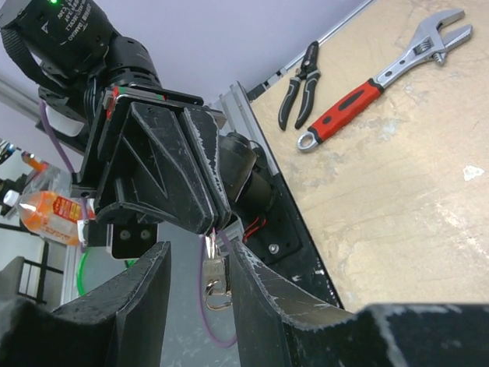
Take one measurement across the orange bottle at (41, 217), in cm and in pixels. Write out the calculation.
Physical size ≈ 9.8 cm
Edge pixels: (36, 234), (50, 191)
Apparent size = √((50 - 36)² + (234 - 191)²) = 45 px
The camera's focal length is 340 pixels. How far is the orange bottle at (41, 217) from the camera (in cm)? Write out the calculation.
Distance = focal length · physical size / apparent size = 340 · 9.8 / 45 = 74.0 cm
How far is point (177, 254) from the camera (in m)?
0.58
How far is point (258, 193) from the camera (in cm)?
46.0
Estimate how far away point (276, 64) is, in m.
0.67
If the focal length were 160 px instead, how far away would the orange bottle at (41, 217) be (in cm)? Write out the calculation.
Distance = focal length · physical size / apparent size = 160 · 9.8 / 45 = 34.8 cm
